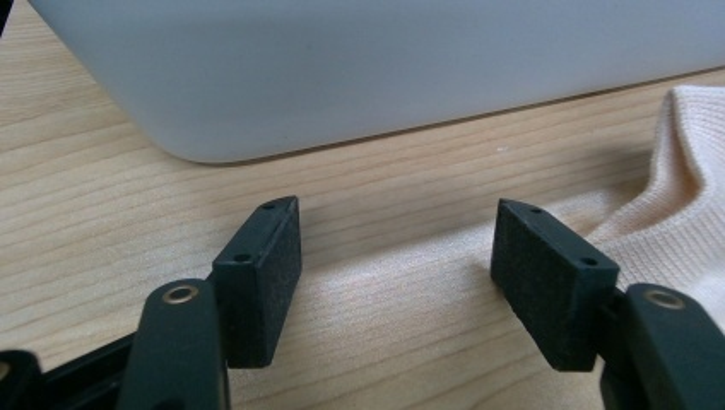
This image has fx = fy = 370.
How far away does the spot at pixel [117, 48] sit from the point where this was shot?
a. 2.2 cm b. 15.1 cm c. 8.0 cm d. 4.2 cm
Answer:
c. 8.0 cm
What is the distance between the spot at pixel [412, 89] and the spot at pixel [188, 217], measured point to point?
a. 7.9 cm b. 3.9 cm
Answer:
a. 7.9 cm
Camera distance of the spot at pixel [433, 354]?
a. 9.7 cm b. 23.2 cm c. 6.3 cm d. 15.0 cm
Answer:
a. 9.7 cm
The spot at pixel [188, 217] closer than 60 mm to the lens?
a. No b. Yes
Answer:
a. No
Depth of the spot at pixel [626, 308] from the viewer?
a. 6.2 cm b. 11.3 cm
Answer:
a. 6.2 cm
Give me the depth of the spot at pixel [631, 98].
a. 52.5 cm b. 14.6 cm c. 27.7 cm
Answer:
b. 14.6 cm
